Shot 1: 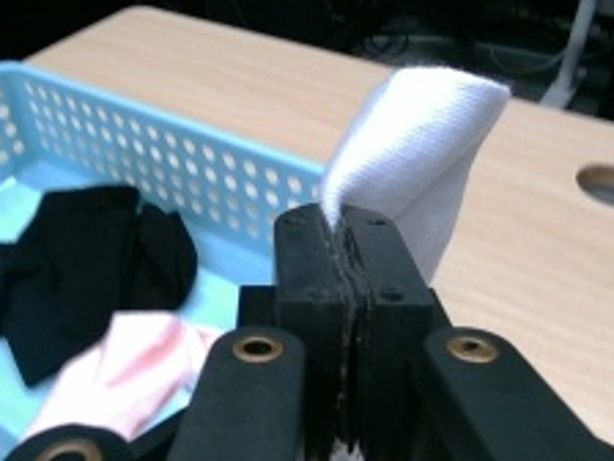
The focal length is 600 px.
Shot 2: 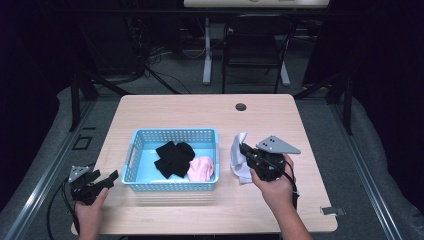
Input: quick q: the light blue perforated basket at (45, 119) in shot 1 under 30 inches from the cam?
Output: Yes.
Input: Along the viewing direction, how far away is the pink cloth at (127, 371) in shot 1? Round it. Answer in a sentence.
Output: The depth is 12 inches.
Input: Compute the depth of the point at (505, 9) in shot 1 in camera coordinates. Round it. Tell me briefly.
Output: Maybe 79 inches.
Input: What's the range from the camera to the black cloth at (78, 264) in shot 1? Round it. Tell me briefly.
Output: About 14 inches.
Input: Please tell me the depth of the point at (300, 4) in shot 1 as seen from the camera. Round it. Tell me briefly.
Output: 62 inches.
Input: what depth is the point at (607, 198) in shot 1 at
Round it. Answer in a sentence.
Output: I'd say 18 inches.
